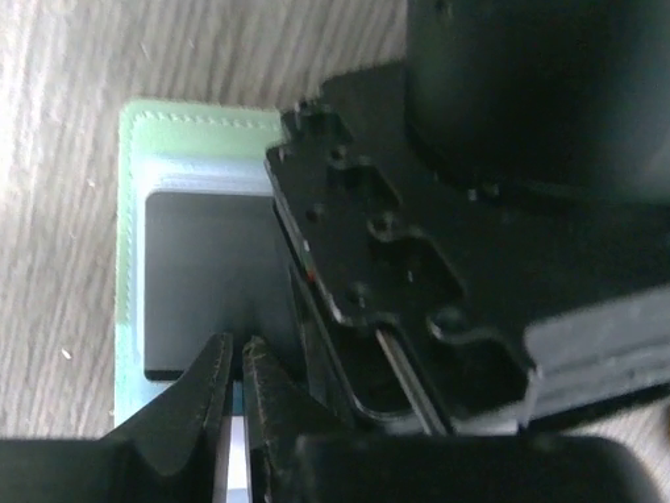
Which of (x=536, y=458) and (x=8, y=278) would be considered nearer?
(x=536, y=458)

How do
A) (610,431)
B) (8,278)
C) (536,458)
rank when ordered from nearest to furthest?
(536,458)
(8,278)
(610,431)

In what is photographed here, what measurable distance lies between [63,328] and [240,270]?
50mm

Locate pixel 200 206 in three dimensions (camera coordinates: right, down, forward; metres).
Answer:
(-0.032, -0.011, 0.135)

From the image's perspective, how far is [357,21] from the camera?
13.8 centimetres

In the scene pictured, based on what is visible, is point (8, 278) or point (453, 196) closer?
point (453, 196)

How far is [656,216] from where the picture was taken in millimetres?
79

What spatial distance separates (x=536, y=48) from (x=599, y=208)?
0.023m

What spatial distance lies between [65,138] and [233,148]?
0.040 m

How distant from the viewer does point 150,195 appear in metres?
0.130

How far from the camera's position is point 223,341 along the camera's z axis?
131 millimetres

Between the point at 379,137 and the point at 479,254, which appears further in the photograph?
the point at 379,137

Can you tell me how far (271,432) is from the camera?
81mm

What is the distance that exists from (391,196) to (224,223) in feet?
0.187

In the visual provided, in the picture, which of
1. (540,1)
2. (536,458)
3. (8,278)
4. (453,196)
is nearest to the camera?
(536,458)

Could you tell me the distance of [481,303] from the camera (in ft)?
0.242

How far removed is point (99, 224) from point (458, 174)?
0.090 m

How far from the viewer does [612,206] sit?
0.261 feet

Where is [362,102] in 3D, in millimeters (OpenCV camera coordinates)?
(5, -29, 113)

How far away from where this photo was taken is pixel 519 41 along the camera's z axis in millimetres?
72

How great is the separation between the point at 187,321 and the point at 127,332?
0.021 m

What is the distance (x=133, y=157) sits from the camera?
13.1 centimetres

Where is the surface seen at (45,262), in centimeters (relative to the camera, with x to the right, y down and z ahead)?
(-7.3, 0.3, 13.4)
